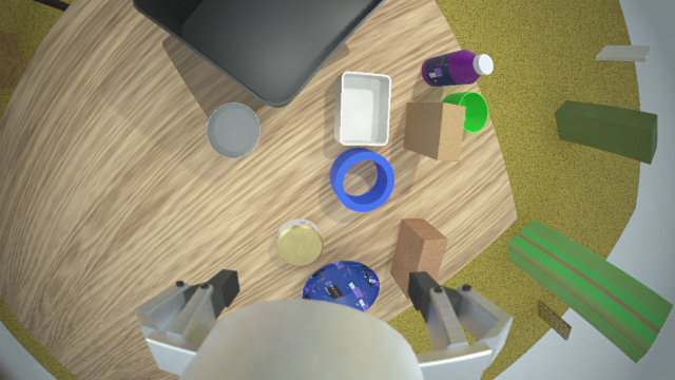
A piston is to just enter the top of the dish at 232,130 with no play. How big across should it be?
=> ~87mm
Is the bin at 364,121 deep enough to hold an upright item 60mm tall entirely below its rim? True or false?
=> false
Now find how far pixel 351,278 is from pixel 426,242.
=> ~185mm
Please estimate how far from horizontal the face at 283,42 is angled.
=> ~0 deg
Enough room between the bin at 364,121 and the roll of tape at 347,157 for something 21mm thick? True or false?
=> false
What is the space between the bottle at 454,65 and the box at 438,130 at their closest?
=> ~39mm
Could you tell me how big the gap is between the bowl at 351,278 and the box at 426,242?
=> ~41mm
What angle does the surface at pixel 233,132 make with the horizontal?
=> ~0 deg
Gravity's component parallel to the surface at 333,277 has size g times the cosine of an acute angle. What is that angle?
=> ~90 deg
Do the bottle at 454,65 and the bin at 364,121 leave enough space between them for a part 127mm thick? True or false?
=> false
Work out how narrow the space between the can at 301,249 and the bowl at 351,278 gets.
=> ~16mm
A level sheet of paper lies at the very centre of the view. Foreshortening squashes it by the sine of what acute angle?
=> ~69 deg
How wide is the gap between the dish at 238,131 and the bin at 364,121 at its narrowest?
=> ~123mm
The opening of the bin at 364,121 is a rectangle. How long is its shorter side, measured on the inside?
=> ~75mm
